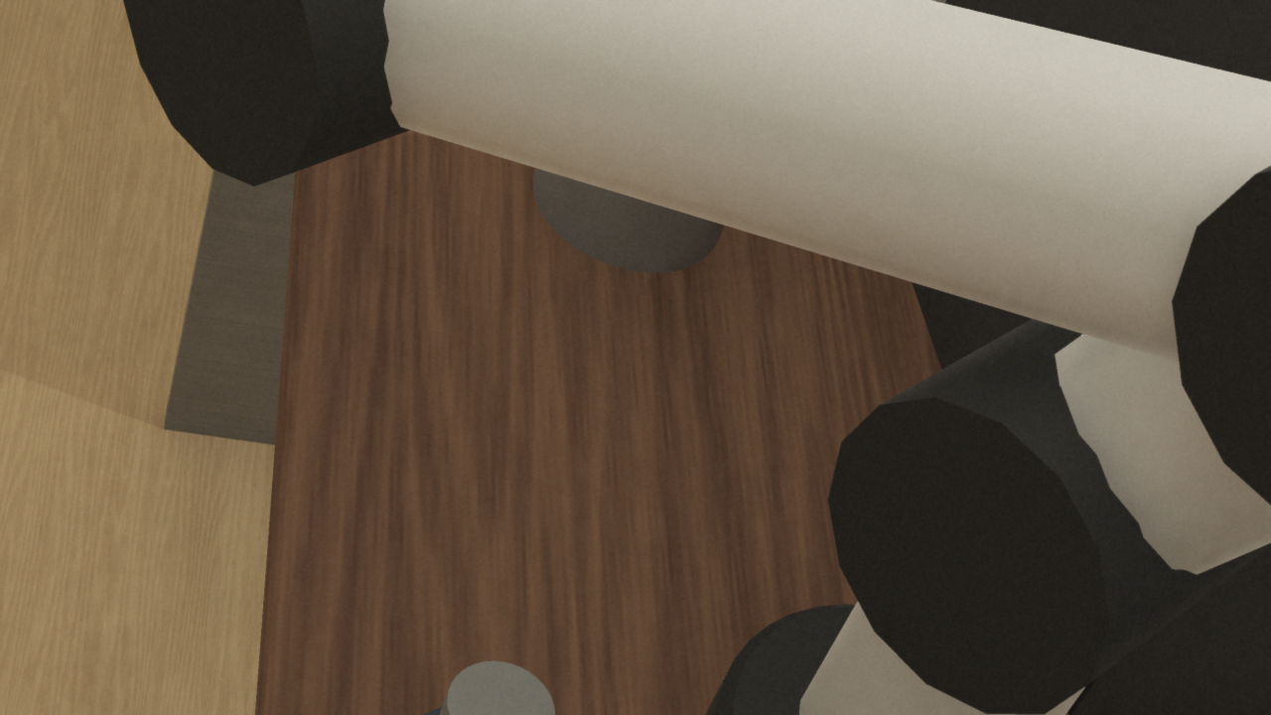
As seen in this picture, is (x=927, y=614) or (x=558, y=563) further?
(x=558, y=563)

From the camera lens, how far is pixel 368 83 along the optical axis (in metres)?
0.627

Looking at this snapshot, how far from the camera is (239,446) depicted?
168.8cm

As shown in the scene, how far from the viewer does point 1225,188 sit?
1.688ft

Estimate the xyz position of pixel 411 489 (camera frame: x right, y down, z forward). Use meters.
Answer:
(-0.081, 0.048, 0.793)

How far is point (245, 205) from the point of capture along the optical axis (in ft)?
4.981

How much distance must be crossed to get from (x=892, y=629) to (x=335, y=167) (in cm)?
36.7

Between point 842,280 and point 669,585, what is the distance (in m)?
0.201

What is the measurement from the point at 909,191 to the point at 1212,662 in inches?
12.54

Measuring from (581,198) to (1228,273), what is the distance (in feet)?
1.373

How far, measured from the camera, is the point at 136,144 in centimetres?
188.7

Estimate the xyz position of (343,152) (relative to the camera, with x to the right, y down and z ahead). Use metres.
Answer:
(-0.086, -0.060, 0.647)

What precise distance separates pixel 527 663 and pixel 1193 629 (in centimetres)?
23.5

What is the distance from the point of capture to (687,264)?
0.917 metres

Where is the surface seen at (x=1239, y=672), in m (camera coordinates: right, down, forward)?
(0.221, 0.115, 0.802)

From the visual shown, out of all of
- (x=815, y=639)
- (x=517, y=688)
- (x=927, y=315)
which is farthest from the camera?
(x=927, y=315)

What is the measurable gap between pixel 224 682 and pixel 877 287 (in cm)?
75.6

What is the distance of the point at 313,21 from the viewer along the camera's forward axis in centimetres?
60.5

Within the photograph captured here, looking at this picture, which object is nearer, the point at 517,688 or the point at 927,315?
the point at 517,688

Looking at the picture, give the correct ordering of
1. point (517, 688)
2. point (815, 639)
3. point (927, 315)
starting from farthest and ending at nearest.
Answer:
point (927, 315)
point (815, 639)
point (517, 688)

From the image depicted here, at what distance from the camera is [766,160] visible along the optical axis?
57.1 centimetres

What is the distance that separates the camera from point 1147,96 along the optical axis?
531 millimetres
